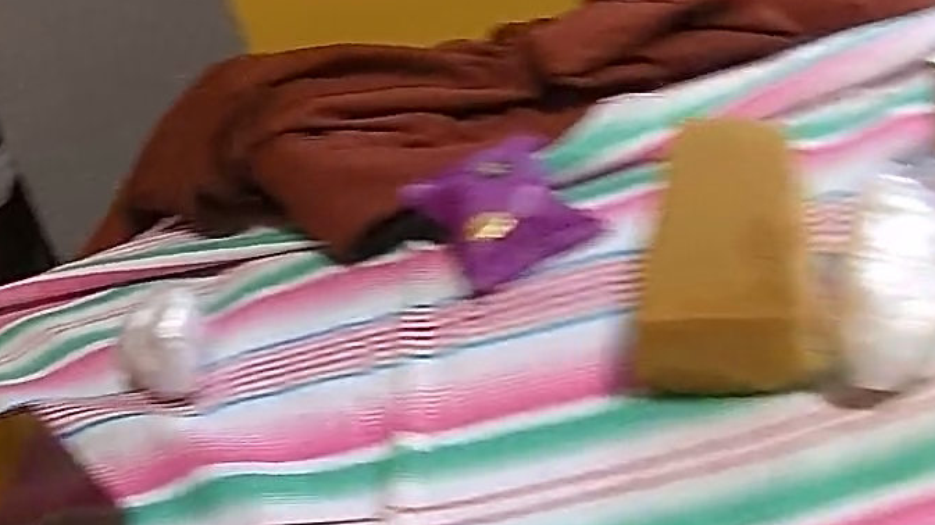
Please work out how wide the yellow sponge at 725,313 is.
=> 45 mm
Is the purple sachet at 493,206 farther from the camera than the yellow sponge at 725,313, or is it the other way around?
=> the purple sachet
